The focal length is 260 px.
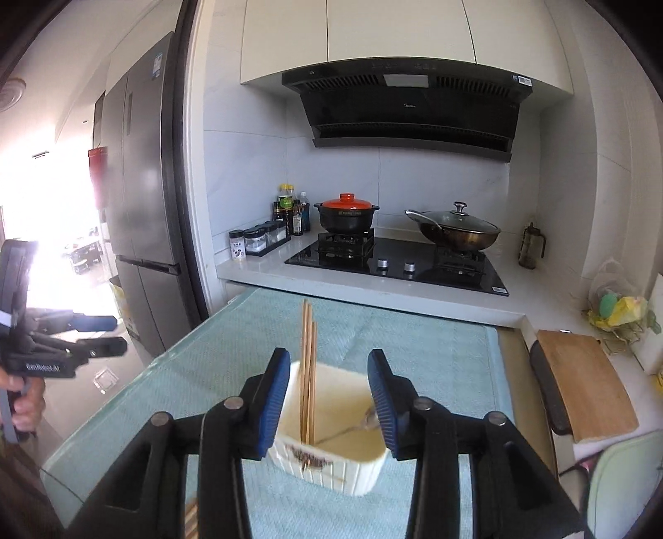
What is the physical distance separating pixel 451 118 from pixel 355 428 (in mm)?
1039

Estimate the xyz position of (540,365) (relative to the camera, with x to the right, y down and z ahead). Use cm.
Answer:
(46.0, 16.8, 38.7)

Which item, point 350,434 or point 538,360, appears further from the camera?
point 538,360

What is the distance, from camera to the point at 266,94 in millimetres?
910

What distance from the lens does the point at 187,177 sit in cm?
69.1

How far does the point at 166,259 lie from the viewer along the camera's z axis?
917 millimetres

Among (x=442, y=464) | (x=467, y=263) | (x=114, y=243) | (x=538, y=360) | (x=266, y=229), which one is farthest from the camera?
(x=114, y=243)

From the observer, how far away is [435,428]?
0.063 metres

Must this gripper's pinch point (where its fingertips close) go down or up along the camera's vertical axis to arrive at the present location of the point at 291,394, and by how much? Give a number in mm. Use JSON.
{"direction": "down", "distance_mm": 113}

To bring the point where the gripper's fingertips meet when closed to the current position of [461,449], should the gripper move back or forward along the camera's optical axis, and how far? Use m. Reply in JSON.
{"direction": "back", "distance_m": 0.067}

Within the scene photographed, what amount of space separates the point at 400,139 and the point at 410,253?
1.586ft

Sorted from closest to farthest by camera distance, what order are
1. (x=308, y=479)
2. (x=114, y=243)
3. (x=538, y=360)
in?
(x=308, y=479)
(x=538, y=360)
(x=114, y=243)

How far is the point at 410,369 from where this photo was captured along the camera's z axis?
496 mm

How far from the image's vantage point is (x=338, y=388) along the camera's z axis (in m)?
0.341

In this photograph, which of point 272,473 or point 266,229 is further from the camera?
point 266,229

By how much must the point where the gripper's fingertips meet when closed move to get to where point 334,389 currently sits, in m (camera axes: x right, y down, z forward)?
(0.008, 0.109, 0.214)

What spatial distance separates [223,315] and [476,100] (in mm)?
1144

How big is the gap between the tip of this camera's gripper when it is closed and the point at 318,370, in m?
0.232

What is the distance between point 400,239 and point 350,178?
375mm

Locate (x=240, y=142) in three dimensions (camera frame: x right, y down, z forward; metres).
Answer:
(-0.350, -0.581, 0.861)

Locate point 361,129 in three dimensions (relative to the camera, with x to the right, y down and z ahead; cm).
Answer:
(14.3, -66.8, 92.9)

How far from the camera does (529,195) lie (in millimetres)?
831

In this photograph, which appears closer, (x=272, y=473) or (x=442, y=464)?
(x=442, y=464)

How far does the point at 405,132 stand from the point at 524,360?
92.7cm

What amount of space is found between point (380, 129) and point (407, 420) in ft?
3.607

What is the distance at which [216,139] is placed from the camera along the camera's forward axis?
0.741 metres

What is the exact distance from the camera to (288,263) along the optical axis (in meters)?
0.880
